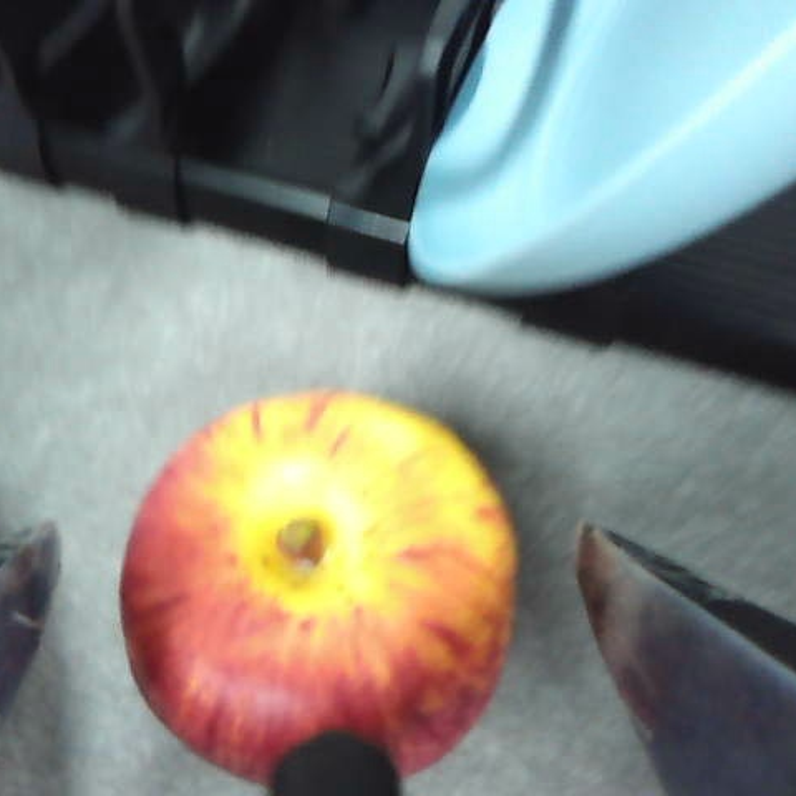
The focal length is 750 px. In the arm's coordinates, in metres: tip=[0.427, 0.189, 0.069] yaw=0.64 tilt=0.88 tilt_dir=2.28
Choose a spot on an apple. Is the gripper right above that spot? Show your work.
Apple: at (319, 581)
Spot straight below the gripper: (322, 539)
Error right in the image ≈ 0.000 m
Error up in the image ≈ -0.011 m
Image right, in the arm's axes = (cos(yaw), sin(yaw)) = (cos(0.64), sin(0.64)) = (0.802, 0.597)
Image up, in the arm's axes = (-sin(yaw), cos(yaw)) = (-0.597, 0.802)
Move = error right × image right + error up × image up = 0.000 × (0.802, 0.597) + (-0.011) × (-0.597, 0.802) = (0.007, -0.009) m
New position = tip + move = (0.427, 0.189) + (0.007, -0.009) = (0.434, 0.180) m
Length of the move = √(0.007² + (-0.009)²) = 0.011 m
Lined up (within 0.02 m)? 0.011 < 0.02, so yes
